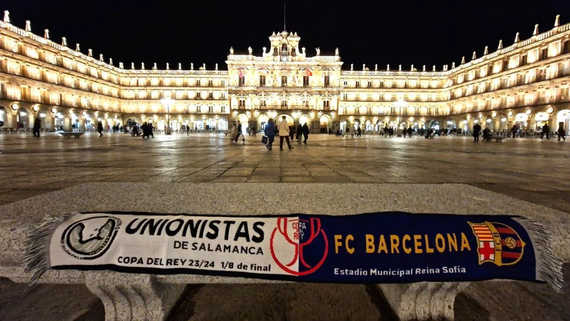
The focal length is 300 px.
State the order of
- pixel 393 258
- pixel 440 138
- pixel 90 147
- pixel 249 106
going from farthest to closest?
pixel 249 106, pixel 440 138, pixel 90 147, pixel 393 258

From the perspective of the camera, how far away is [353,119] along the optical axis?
6062 centimetres

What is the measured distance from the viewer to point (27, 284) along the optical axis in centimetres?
170

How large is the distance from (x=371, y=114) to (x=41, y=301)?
2471 inches

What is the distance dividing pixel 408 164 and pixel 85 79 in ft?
192

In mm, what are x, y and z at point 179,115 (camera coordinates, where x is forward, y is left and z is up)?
(61000, 21368, 9165)

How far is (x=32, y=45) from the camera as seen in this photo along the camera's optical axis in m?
39.7

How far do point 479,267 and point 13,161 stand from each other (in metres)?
7.99

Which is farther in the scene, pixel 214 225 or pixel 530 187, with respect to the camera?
pixel 530 187

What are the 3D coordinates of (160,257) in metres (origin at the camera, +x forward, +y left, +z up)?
(1.20, 0.49, -0.38)

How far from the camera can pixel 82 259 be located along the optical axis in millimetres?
1188

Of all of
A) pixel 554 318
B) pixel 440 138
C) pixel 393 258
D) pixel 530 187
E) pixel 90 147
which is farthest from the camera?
pixel 440 138

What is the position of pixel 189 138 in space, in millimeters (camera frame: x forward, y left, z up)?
(23406, 7459, 1703)

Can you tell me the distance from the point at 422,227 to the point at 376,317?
0.56 m

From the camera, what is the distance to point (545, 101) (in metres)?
38.0

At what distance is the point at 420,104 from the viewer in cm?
6109

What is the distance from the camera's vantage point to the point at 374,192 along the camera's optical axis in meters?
2.02

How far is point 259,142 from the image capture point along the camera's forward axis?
58.9 feet

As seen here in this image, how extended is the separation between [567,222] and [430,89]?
6709cm

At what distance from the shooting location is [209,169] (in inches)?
207

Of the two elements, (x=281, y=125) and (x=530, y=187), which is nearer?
(x=530, y=187)

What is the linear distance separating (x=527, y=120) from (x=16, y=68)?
2594 inches

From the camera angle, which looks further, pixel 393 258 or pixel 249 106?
pixel 249 106
